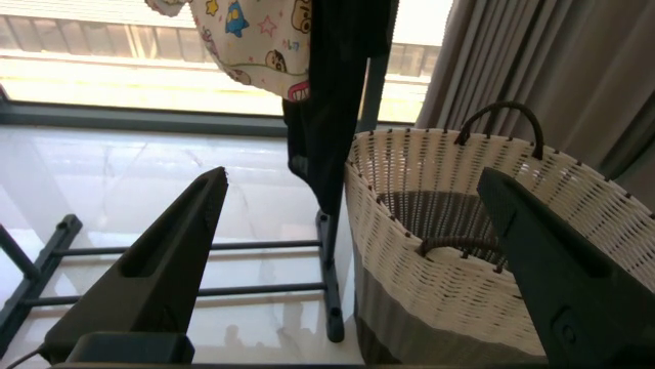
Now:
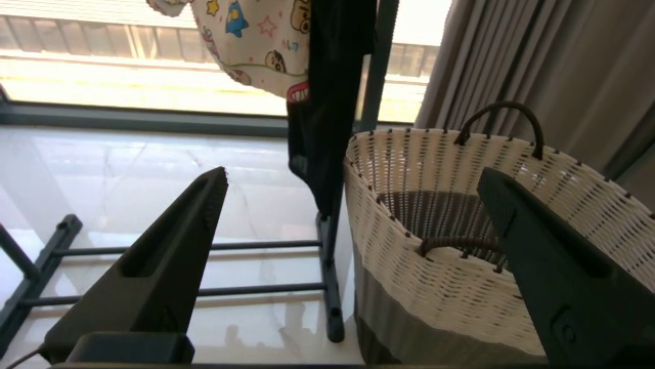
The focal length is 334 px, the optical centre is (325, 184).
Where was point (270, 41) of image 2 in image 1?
[270, 41]
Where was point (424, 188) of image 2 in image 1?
[424, 188]
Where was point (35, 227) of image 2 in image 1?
[35, 226]
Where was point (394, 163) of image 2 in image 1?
[394, 163]
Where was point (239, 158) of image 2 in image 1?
[239, 158]
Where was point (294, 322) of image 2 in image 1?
[292, 322]
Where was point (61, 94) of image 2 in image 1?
[62, 94]
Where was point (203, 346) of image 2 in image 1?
[203, 346]
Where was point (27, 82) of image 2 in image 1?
[27, 82]
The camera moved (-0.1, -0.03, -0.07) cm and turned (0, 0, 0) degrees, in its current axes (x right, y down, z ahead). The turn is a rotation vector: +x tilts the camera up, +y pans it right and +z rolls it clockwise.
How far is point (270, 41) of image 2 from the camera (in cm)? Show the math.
Match in image 1: (270, 41)
Lens distortion: small
With the camera's turn undone = (270, 41) rotated by (0, 0, 0) degrees = (270, 41)
Shift in x = 270 - 270 = 0 px, too small to triangulate
Estimated depth ≈ 120.6 cm
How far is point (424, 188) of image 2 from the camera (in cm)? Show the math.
Match in image 1: (424, 188)
Lens distortion: small
With the camera's turn undone = (424, 188) rotated by (0, 0, 0) degrees = (424, 188)
Shift in x = 424 - 424 = 0 px, too small to triangulate
Estimated depth ≈ 153.8 cm
